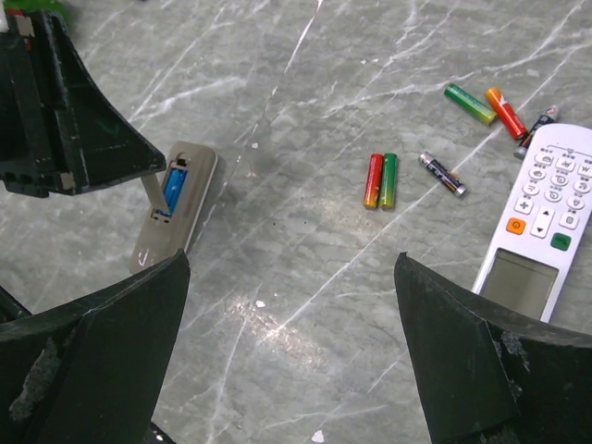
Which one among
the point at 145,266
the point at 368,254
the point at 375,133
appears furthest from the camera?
the point at 145,266

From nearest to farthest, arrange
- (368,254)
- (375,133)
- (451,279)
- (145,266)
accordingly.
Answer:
(451,279) < (368,254) < (375,133) < (145,266)

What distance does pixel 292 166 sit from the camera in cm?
31.9

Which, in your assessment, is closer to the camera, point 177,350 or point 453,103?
point 453,103

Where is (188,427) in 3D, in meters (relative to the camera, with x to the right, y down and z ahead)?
(-0.094, 0.171, 0.297)

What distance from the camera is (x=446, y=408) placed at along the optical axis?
0.314 ft

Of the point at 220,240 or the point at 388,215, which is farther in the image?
the point at 220,240

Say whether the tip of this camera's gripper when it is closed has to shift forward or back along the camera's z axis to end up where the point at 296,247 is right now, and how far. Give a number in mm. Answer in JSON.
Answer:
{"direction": "forward", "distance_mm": 152}

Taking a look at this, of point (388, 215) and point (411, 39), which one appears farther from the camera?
point (411, 39)

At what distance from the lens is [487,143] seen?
271 millimetres

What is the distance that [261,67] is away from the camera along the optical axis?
35.4cm

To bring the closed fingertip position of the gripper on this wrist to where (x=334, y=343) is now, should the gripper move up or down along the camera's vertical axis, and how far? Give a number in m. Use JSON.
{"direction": "down", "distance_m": 0.075}

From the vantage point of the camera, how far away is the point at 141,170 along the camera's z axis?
0.266 metres

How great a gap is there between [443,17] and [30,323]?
348 millimetres

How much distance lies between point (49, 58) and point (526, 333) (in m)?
0.247

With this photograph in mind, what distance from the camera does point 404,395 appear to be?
0.252m

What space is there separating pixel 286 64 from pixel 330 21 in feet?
0.187

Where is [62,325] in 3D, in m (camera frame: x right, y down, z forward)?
(-0.052, 0.023, 0.079)

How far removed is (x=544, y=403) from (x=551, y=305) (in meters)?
0.199

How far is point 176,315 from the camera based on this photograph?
0.137 meters

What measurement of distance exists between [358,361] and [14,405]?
9.19 inches

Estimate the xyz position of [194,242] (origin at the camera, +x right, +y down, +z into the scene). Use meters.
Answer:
(-0.099, 0.021, 0.334)

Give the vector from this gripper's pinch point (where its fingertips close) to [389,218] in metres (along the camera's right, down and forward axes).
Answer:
(0.073, -0.020, 0.133)

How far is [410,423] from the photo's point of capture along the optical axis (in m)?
0.247

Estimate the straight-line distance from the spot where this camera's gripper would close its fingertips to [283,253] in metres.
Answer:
0.155

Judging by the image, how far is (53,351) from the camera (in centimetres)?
7.1

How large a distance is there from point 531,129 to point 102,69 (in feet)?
1.478
